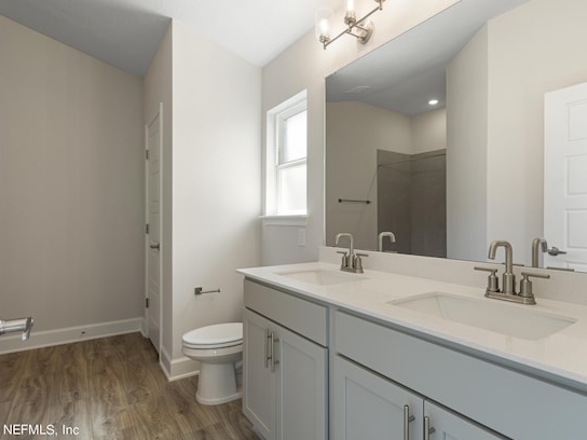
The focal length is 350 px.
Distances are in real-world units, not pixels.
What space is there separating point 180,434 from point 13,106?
122 inches

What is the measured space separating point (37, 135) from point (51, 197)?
0.57m

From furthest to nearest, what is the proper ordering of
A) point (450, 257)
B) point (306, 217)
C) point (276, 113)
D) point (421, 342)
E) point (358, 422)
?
point (276, 113) > point (306, 217) > point (450, 257) > point (358, 422) > point (421, 342)

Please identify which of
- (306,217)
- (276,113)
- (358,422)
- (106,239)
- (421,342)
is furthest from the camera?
(106,239)

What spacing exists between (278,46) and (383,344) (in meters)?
2.32

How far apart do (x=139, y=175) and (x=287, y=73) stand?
199 cm

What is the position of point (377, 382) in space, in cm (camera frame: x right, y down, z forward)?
(25, 49, 104)

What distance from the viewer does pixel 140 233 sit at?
12.0 feet

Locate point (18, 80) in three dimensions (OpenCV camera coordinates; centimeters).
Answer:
(-241, -123, 314)

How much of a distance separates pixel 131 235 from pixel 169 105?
162cm

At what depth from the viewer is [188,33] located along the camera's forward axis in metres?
2.59

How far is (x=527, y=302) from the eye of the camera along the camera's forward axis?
107 cm

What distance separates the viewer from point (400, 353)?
0.97 m

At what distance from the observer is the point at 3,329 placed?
75cm

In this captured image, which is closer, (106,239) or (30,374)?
(30,374)

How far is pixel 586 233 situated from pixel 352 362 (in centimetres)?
84

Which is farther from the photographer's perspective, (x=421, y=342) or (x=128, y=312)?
(x=128, y=312)

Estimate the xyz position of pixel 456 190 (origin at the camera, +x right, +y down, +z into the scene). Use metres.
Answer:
(0.69, -0.13, 1.44)

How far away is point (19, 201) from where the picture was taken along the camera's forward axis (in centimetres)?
316

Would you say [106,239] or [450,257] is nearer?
[450,257]

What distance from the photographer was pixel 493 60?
4.17ft

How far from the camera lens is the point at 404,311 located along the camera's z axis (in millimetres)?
1028

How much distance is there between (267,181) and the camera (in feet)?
9.41
